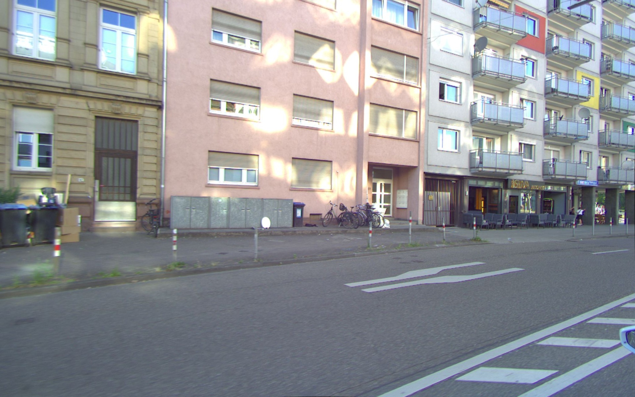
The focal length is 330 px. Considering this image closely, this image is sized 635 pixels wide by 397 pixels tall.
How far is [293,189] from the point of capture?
15325 millimetres

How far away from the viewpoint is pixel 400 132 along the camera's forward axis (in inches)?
700

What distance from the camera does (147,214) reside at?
1192 centimetres

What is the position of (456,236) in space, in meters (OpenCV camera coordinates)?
(5.86, 1.48, 13.99)

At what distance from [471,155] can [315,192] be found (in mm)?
10698

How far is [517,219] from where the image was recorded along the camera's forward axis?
2092 centimetres

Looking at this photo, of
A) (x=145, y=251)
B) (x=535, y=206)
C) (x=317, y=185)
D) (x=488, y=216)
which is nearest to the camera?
(x=145, y=251)

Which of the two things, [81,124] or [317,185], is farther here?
[317,185]

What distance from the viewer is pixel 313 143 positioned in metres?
15.7

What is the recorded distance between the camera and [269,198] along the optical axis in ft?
45.4

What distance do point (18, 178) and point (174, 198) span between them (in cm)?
484

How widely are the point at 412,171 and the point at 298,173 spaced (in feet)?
22.7

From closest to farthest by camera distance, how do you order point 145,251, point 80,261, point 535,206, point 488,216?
1. point 80,261
2. point 145,251
3. point 488,216
4. point 535,206

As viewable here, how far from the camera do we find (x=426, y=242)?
1210cm

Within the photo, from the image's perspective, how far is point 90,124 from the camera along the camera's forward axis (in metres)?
11.7

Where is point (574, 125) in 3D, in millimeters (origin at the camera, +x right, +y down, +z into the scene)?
(18633, -5275, 23850)

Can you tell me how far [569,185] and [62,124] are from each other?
37.5m

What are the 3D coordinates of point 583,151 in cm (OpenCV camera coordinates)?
(2157, -390, 2666)

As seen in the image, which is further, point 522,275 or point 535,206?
point 535,206

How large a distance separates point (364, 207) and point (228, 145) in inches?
268

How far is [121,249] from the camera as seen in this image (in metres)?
8.64

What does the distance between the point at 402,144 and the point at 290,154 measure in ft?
21.1

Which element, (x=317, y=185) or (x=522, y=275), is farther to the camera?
(x=317, y=185)
